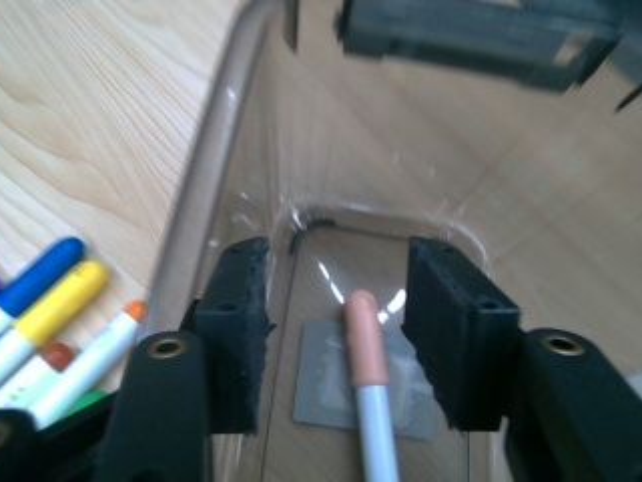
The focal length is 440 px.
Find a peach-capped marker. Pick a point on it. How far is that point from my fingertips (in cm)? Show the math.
Where the fingertips would meet: pixel (334, 266), depth ~ 11.2 cm
Peach-capped marker: pixel (113, 342), depth ~ 20.4 cm
Ahead = object depth - fingertip depth = 20.4 - 11.2 = 9.2 cm
Right of the fingertips ~ -9.7 cm
Down from the fingertips ~ 4.1 cm
Total distance = sqrt(ahead**2 + right**2 + down**2) = sqrt(9.2**2 + (-9.7)**2 + 4.1**2) = 14.0 cm
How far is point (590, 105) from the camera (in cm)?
17.1
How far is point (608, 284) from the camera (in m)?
0.256
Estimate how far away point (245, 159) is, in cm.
13.6
